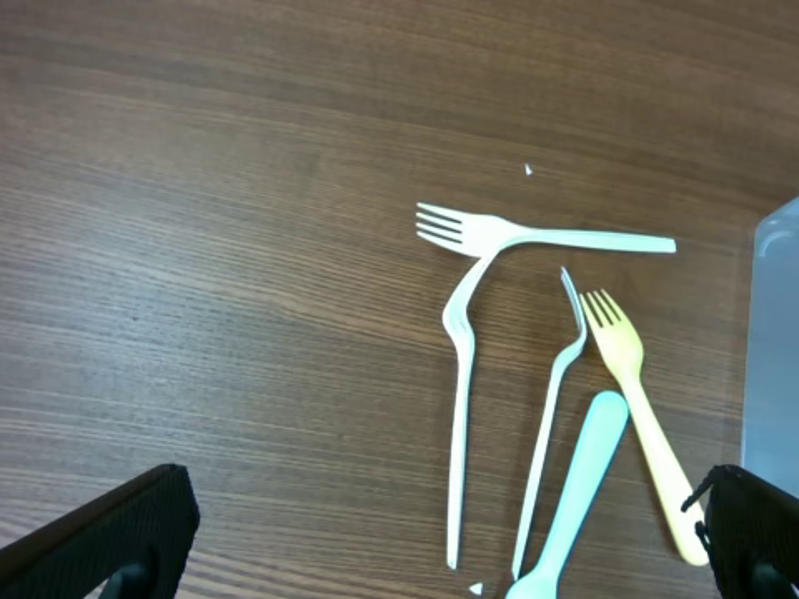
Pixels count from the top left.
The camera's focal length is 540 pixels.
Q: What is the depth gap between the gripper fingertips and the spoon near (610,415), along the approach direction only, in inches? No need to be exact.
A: 7 inches
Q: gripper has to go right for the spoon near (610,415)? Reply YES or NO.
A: YES
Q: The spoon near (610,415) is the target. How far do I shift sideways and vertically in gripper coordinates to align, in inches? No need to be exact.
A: right by 3 inches / down by 5 inches
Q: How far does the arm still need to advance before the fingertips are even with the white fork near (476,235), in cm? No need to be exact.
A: 24 centimeters
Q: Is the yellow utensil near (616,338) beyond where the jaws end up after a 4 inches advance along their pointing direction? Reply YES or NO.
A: YES
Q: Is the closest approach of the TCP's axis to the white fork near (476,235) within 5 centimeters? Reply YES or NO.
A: YES
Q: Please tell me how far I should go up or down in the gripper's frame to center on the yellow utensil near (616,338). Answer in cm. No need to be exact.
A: down by 9 centimeters
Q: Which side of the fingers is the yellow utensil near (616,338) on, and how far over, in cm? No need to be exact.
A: right by 9 centimeters
